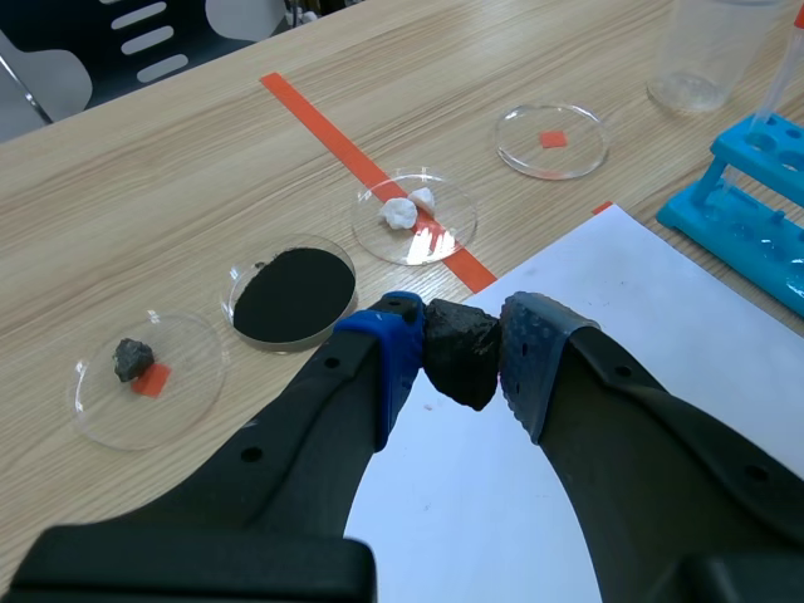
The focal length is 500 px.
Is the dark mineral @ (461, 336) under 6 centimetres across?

Yes.

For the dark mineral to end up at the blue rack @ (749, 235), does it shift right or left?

right

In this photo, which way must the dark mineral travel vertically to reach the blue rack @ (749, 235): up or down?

up

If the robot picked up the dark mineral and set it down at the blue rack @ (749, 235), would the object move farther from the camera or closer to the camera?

farther

